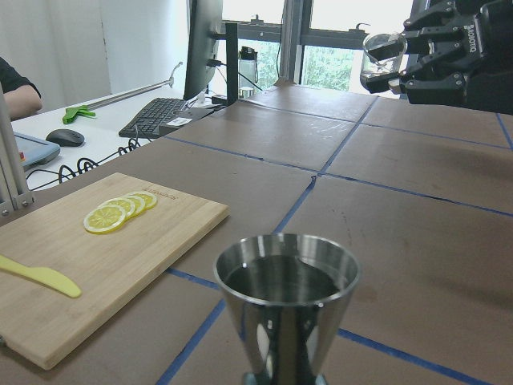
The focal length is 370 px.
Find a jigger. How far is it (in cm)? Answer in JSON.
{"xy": [287, 285], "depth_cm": 17.8}
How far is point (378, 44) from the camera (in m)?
0.445
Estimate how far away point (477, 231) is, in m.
0.594
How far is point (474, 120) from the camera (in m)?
1.177
